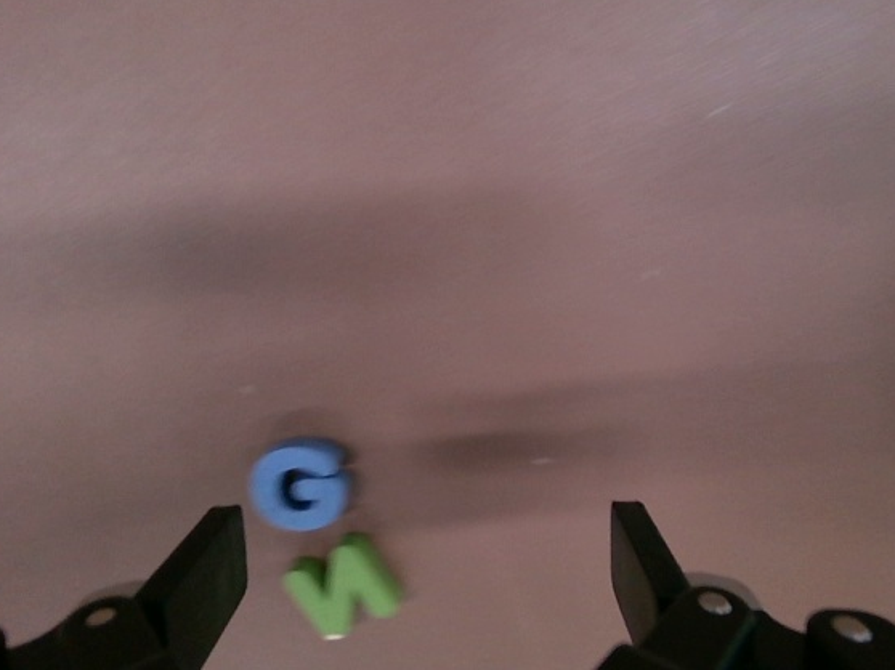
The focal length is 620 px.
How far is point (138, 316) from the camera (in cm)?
20.4
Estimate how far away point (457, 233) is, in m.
0.19
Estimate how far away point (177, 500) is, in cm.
21.9
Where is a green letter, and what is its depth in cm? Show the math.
Pixel: (360, 577)
Edges: (303, 610), (385, 566)
Span in the image = sqrt((385 - 303)^2 + (610 - 566)^2) = 93 px
True span ≈ 3.4 cm
Distance = focal length * true span / span in the image = 620 * 3.4 / 93 = 22.7 cm
